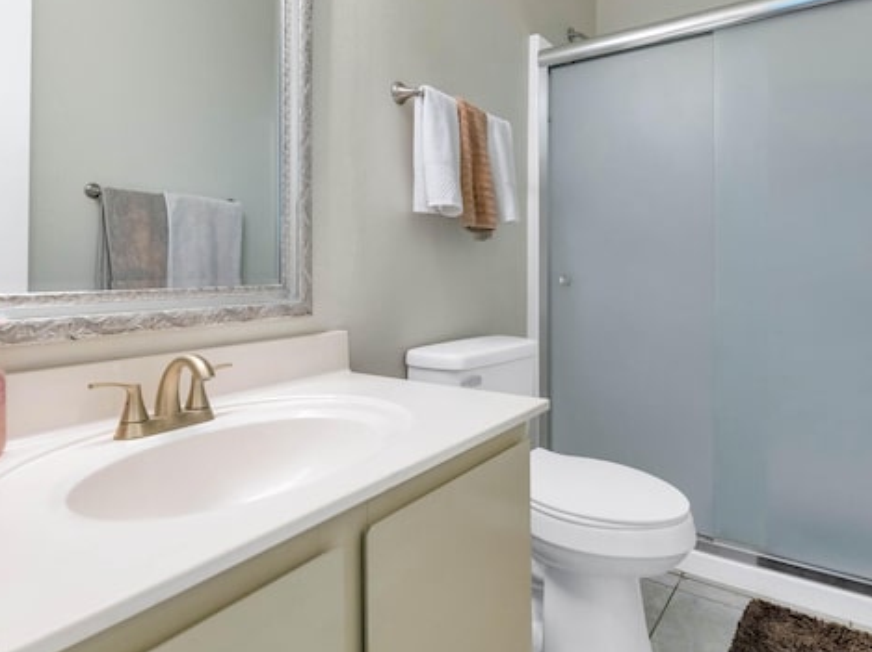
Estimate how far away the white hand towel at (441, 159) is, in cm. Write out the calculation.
Edge pixels: (437, 89), (437, 214)
Actual size ~ 32.5 cm
Apparent size = 214 - 89 = 125 px
Focal length ~ 550 px
Depth = focal length * actual size / apparent size = 550 * 32.5 / 125 = 143.0 cm
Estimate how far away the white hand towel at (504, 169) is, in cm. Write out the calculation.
Edge pixels: (498, 116), (506, 223)
Actual size ~ 33.0 cm
Apparent size = sqrt((506 - 498)**2 + (223 - 116)**2) = 107 px
Depth = focal length * actual size / apparent size = 550 * 33.0 / 107 = 169.6 cm
